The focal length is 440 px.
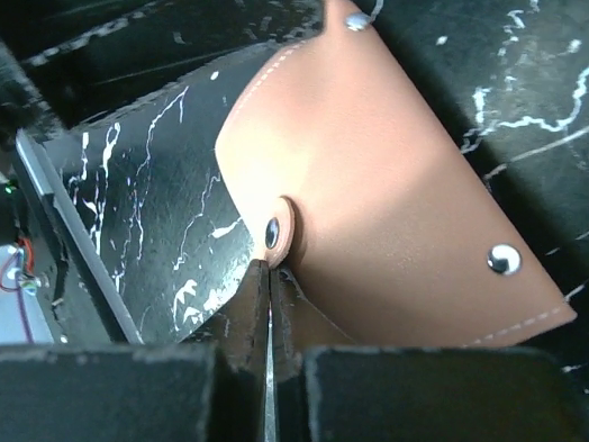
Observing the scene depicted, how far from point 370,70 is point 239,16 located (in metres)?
0.04

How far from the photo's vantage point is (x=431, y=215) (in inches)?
4.22

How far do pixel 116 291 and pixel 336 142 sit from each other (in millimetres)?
225

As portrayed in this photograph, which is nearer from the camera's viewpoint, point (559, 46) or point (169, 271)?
point (559, 46)

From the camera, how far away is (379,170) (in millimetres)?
116

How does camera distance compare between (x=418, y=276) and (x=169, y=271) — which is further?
(x=169, y=271)

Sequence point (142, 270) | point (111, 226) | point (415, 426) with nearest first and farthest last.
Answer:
point (415, 426) → point (142, 270) → point (111, 226)

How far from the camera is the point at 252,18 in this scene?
0.380ft

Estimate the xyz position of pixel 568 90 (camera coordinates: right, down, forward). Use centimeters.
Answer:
(5.9, -2.8, 9.6)

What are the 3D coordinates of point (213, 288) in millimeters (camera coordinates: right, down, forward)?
(-39, 32, 207)

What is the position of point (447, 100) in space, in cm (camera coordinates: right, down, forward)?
(4.0, -3.1, 11.5)

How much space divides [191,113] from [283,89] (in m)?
0.07

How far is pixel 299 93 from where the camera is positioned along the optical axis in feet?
0.43

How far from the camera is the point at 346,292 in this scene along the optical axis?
12.1 centimetres

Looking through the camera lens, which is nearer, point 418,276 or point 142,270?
point 418,276

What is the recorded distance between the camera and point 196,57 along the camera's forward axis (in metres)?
0.12

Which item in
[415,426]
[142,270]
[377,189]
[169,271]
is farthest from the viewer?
[142,270]

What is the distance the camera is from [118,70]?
11.8 centimetres

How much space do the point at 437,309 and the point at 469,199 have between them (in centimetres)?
2.7

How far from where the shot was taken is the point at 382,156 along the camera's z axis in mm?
115

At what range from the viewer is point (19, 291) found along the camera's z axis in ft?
1.48

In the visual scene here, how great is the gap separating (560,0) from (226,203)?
0.13 m

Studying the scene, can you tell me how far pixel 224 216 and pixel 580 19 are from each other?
140 millimetres
